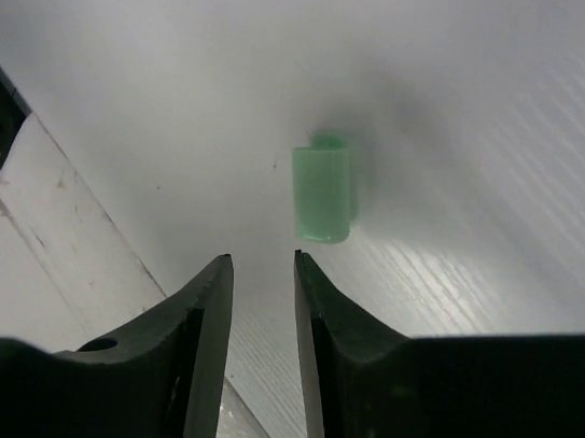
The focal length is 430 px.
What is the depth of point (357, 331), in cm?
7.9
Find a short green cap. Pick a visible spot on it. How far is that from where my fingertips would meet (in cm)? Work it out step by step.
Where the fingertips would meet: pixel (262, 261), depth ≈ 14.9 cm
Short green cap: pixel (321, 195), depth ≈ 17.0 cm
Ahead = object depth - fingertip depth = 17.0 - 14.9 = 2.1 cm
Right of the fingertips ≈ 2.3 cm
Down from the fingertips ≈ -2.4 cm
Distance = √(ahead² + right² + down²) = √(2.1² + 2.3² + (-2.4)²) = 3.9 cm
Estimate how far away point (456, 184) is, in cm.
15.8
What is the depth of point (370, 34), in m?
0.160
